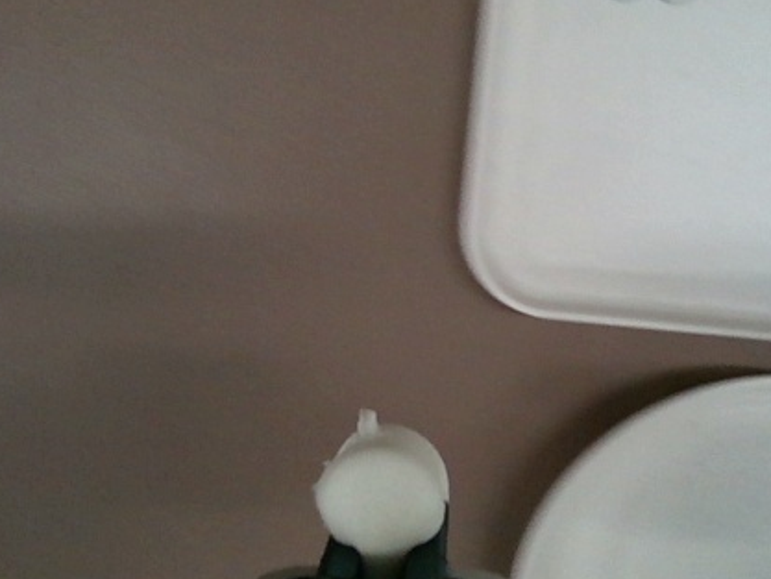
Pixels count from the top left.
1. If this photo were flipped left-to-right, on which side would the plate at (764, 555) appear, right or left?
left
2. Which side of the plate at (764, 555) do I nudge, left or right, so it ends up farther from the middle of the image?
left
